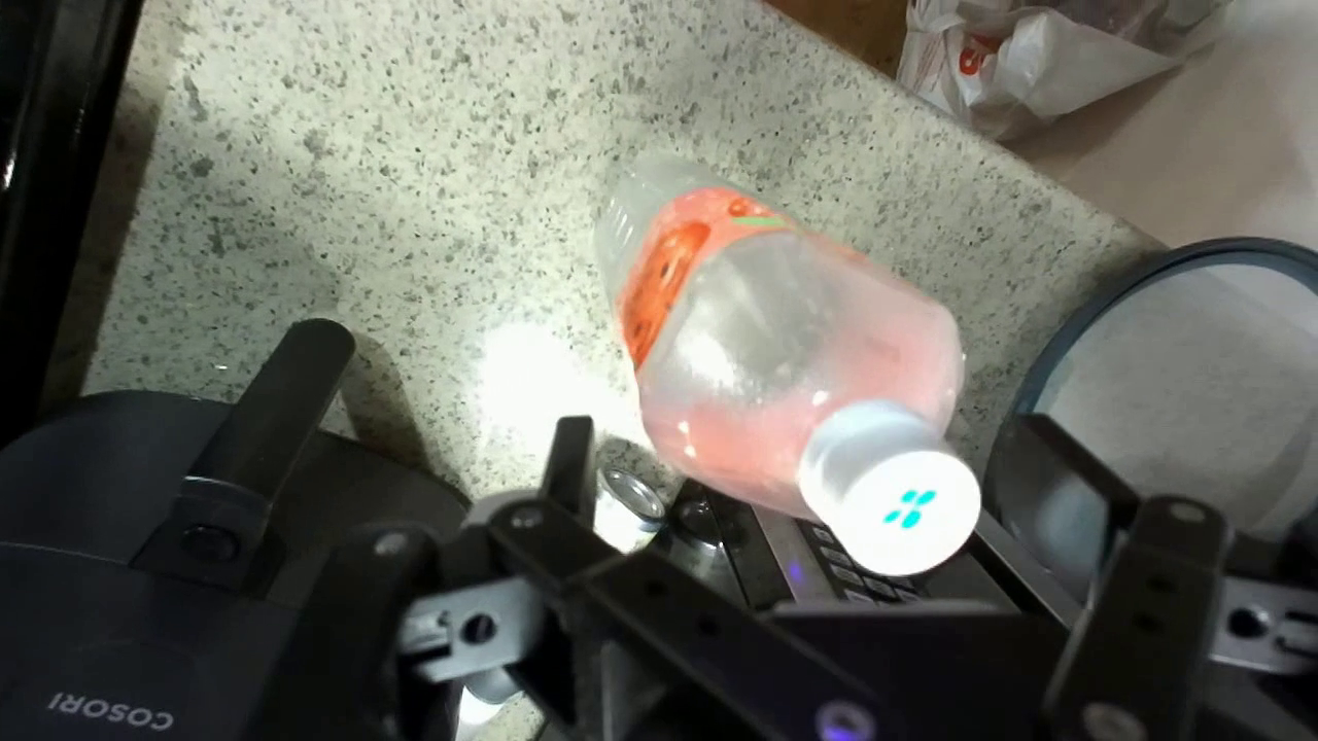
### If the robot kept only the left half of the image, would the white cap at (x=890, y=487) still be visible?
no

### Which of the image's two halves, left or right, should you print if you want the white cap at (x=890, y=487) in the print?
right

